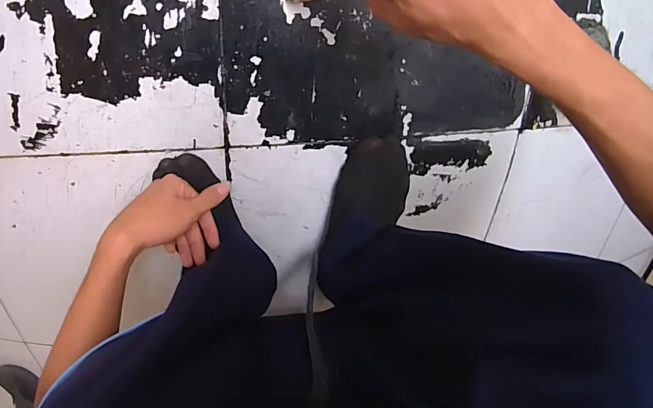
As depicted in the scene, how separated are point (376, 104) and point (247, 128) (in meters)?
0.149

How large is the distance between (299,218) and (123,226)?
0.762 ft

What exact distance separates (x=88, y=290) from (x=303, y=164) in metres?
0.278

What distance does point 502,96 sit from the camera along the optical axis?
0.514 metres

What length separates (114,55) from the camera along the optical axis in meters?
0.367

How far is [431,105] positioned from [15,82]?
0.484 meters

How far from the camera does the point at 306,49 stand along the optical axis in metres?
0.416

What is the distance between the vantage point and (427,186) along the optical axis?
57.4cm

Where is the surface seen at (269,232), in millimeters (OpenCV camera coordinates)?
(-72, 38, 549)

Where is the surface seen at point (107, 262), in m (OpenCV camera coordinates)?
(-0.202, 0.062, 0.360)

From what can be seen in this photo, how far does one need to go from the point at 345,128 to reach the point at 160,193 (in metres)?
0.218

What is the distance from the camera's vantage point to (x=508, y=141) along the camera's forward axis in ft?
1.852

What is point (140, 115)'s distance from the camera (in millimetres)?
415

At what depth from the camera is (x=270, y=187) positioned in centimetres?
50.5

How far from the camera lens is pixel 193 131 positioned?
1.446ft

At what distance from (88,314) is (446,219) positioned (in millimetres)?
490

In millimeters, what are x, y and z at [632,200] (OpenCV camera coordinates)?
(227, 10, 253)

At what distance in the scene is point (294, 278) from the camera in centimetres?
60.6
